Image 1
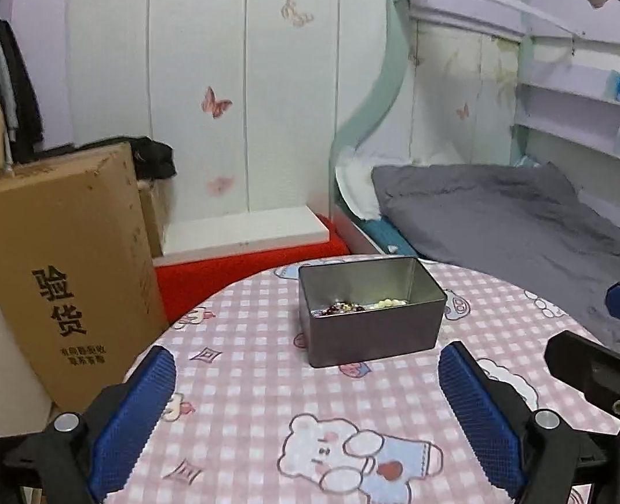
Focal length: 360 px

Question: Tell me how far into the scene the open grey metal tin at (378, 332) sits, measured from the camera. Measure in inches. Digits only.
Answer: 13.4

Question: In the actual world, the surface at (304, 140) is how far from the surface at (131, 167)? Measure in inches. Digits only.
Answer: 30.7

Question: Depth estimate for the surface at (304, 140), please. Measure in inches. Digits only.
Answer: 59.2

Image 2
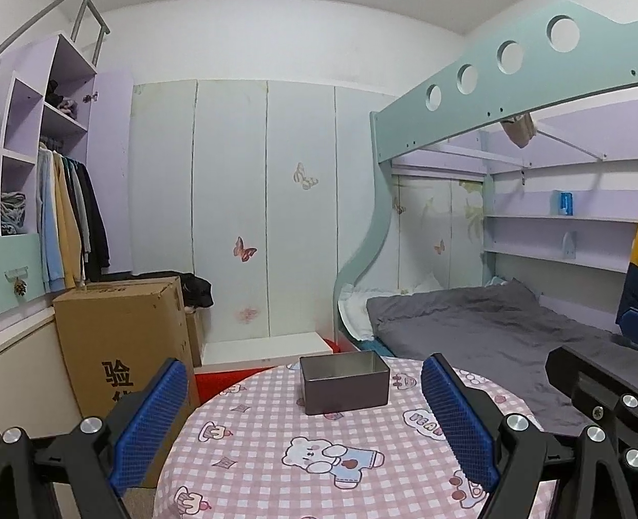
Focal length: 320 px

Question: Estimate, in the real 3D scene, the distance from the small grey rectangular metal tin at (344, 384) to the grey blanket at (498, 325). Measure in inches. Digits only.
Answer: 46.4

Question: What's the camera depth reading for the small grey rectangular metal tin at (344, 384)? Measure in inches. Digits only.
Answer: 18.6

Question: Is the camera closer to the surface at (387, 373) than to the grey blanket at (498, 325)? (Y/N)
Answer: Y

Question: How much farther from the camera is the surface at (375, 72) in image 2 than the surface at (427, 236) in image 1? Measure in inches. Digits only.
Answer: 26.3

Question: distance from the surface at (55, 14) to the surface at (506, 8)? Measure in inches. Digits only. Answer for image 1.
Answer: 83.6

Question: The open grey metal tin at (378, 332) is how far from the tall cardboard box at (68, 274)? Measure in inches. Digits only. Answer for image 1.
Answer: 31.0

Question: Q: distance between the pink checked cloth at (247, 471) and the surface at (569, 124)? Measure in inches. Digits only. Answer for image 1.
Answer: 77.4

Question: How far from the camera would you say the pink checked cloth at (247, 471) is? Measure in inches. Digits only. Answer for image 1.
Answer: 9.5

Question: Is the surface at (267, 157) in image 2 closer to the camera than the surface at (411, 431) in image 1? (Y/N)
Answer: N

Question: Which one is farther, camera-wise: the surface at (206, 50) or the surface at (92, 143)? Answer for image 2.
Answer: surface at (206, 50)

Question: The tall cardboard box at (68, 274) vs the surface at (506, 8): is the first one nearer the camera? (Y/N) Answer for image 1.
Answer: Y

